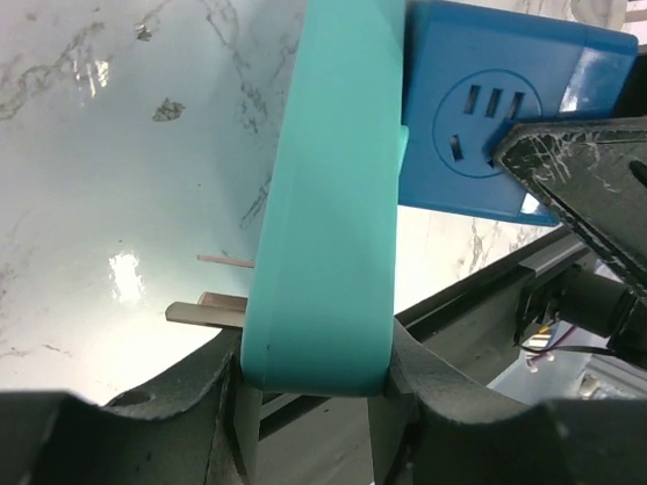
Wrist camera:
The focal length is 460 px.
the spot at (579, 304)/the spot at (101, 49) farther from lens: spot at (579, 304)
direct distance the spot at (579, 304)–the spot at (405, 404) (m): 0.479
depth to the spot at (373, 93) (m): 0.119
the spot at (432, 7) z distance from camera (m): 0.122
